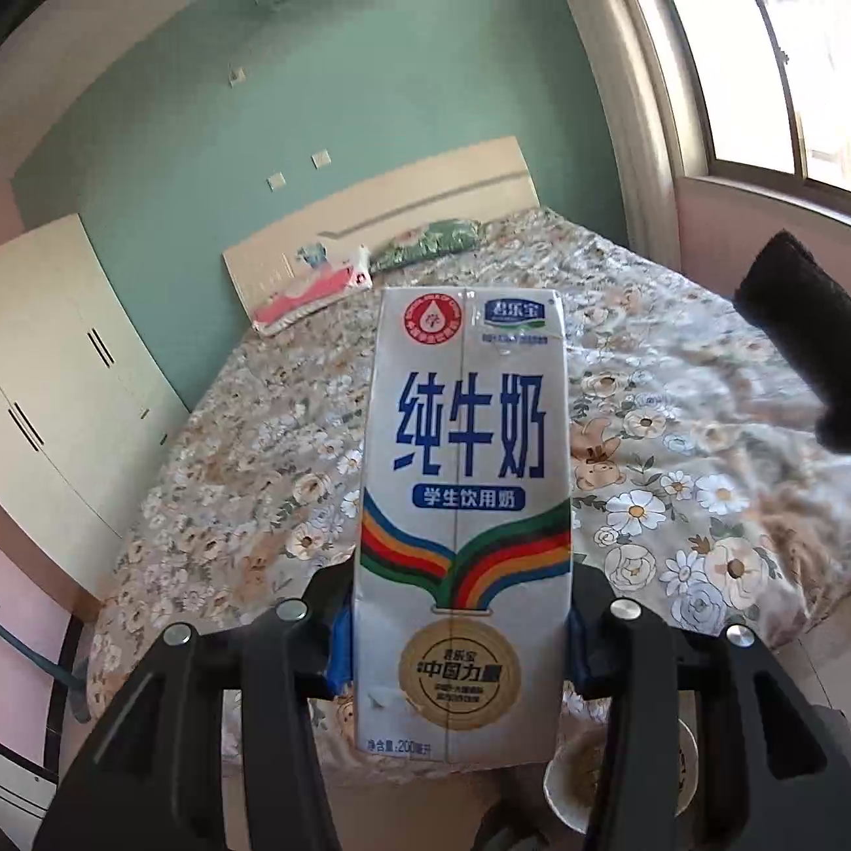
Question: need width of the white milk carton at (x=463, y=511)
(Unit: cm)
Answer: My estimate is 4.7cm.

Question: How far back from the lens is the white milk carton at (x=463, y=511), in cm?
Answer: About 8.7cm.

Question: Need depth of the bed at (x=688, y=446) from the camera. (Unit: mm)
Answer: I'd estimate 542mm.

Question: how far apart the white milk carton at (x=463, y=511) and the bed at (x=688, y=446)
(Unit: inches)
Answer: roughly 22.5in

